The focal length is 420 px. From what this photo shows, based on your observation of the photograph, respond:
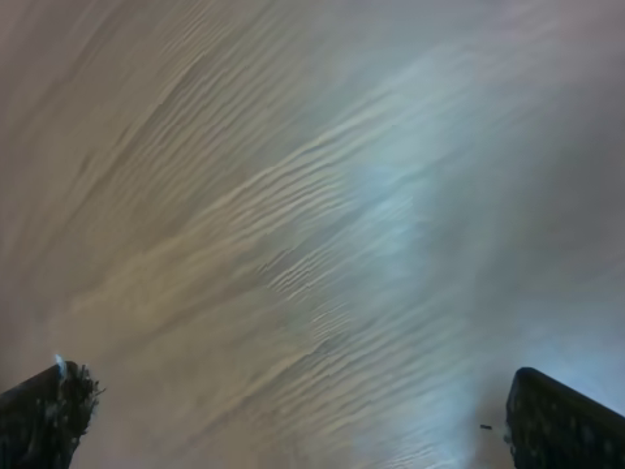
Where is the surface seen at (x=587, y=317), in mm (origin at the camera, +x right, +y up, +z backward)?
(204, -61, -314)

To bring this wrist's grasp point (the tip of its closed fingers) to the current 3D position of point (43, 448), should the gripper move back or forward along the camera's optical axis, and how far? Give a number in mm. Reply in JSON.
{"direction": "back", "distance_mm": 18}

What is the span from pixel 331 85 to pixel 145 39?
19.9 cm

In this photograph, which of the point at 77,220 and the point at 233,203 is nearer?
the point at 233,203

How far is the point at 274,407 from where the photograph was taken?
0.416 metres

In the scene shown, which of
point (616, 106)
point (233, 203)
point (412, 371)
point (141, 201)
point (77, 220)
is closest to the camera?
point (616, 106)

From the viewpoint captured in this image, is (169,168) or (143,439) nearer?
(169,168)

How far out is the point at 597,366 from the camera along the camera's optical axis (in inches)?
12.46

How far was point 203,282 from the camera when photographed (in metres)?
0.422

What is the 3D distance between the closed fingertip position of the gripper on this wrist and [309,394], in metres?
0.328

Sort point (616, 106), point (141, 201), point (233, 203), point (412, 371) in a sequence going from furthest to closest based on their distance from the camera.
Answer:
point (141, 201) → point (233, 203) → point (412, 371) → point (616, 106)

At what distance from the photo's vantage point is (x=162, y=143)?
416 millimetres

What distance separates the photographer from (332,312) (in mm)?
381

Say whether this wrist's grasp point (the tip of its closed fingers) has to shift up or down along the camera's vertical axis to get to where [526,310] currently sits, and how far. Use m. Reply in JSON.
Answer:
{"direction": "down", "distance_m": 0.024}

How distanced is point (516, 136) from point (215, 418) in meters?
0.389

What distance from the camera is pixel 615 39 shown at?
0.285 meters

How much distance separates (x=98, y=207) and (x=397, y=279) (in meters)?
0.328

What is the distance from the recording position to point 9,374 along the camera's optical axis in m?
0.546

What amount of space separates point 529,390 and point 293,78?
12.87 inches

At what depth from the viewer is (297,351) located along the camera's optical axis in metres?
0.398

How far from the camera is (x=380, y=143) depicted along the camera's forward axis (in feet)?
1.135

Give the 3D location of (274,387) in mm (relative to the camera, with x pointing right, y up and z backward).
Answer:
(-38, -149, -413)

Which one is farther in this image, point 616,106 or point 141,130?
point 141,130

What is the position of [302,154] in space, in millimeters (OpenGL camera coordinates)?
(-9, 70, -370)

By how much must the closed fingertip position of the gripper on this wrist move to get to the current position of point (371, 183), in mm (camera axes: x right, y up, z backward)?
(51, 77, -258)

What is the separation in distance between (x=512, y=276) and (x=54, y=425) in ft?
1.054

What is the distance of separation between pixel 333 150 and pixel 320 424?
0.836 ft
